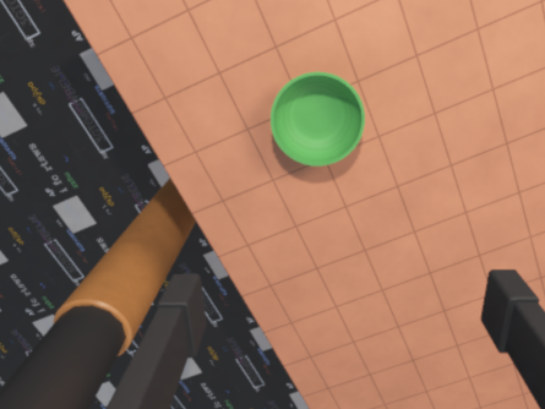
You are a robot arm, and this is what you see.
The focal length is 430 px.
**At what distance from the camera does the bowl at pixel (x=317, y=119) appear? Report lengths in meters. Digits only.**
0.422

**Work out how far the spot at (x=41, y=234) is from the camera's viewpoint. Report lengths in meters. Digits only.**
1.314

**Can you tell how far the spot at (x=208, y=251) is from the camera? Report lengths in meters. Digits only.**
1.300

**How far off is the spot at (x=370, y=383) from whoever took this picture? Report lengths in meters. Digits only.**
0.562

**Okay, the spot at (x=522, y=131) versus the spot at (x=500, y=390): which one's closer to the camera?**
spot at (x=522, y=131)

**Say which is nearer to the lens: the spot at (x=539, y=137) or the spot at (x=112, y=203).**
spot at (x=539, y=137)

